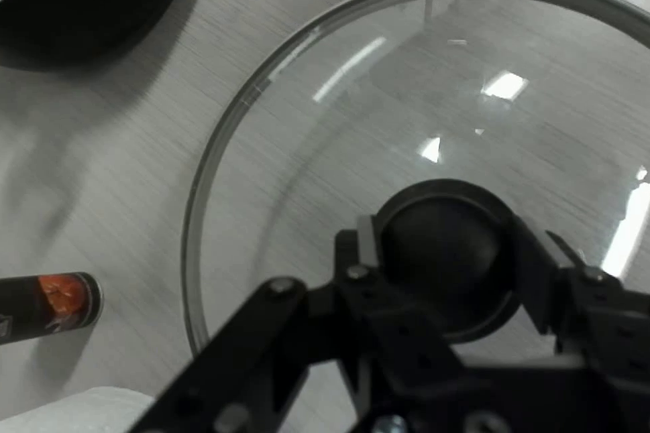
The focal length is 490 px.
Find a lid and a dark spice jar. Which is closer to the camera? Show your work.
Lid: at (558, 125), depth: about 26.4 cm
Dark spice jar: at (31, 309), depth: about 31.1 cm
Depths: 26.4 < 31.1
Closer to the camera: lid
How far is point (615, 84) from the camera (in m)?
0.258
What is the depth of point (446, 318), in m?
0.159
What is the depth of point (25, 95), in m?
0.412
